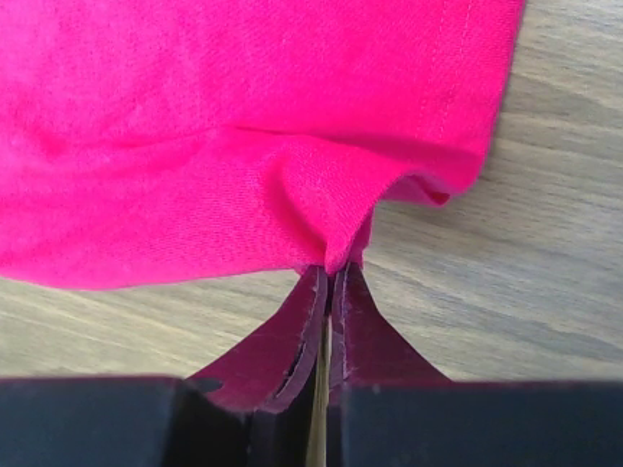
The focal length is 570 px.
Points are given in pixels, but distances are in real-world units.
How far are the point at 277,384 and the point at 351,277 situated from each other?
0.06m

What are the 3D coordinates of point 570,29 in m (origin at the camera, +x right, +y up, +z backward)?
(0.069, 0.054, -0.144)

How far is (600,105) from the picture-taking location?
0.491 ft

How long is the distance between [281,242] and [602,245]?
0.317 ft

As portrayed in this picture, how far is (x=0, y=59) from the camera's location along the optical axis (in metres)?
0.20

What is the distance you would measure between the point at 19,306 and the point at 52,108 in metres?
0.10

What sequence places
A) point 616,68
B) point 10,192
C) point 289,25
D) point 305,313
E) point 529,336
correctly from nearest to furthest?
point 305,313
point 616,68
point 289,25
point 529,336
point 10,192

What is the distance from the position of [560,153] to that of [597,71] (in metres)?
0.03

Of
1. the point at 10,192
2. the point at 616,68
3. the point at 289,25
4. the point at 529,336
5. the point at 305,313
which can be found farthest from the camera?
the point at 10,192

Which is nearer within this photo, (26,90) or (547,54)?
(547,54)

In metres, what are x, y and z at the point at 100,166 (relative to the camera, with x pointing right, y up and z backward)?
(-0.073, 0.023, -0.201)

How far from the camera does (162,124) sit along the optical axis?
19.1cm

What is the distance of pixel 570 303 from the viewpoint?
0.18 meters

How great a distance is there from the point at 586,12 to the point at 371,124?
6.6cm

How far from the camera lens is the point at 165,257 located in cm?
19.8

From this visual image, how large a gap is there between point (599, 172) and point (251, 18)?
0.11 m

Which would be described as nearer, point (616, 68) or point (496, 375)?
point (616, 68)

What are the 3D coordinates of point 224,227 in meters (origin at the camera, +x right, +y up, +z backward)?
(-0.027, 0.002, -0.179)

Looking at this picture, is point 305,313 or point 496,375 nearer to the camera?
point 305,313

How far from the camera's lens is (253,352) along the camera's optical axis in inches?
3.56

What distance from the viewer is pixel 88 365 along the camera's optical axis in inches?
10.18

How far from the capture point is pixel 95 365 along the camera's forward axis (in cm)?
25.7

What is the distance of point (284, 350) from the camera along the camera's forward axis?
0.297 ft
